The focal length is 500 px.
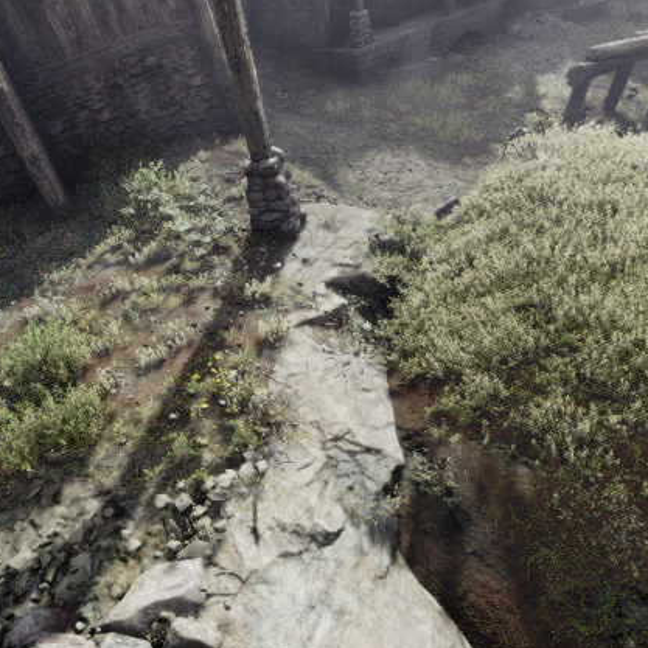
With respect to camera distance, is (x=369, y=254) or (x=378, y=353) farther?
(x=369, y=254)

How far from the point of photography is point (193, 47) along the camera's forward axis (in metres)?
11.5

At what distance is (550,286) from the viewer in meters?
5.53

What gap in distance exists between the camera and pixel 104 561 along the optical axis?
4.19m

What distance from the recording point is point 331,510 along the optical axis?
4.50 meters

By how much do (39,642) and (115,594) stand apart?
1.95ft

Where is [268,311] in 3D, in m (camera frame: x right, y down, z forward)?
(-0.76, -0.19, 6.54)

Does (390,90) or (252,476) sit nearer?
(252,476)

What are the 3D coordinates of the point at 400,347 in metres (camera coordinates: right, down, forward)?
(0.88, 0.25, 6.04)

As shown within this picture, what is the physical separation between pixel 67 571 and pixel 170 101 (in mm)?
10912

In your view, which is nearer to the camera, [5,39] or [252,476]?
[252,476]

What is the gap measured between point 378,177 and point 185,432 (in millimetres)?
10898

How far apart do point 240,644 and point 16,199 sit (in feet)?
35.8

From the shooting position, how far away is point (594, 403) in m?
4.61

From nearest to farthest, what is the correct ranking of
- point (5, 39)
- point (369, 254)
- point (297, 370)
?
point (297, 370) → point (369, 254) → point (5, 39)

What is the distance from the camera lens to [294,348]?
19.7 feet

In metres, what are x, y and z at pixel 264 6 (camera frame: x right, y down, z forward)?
(-2.66, -14.18, 20.92)

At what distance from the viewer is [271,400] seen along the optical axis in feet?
17.9

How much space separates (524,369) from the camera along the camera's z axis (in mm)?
5060

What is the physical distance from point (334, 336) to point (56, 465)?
3.41m

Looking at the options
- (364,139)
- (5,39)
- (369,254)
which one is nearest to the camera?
(369,254)

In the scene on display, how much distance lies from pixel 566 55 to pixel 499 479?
854 inches

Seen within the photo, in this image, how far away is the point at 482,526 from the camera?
4.46 metres
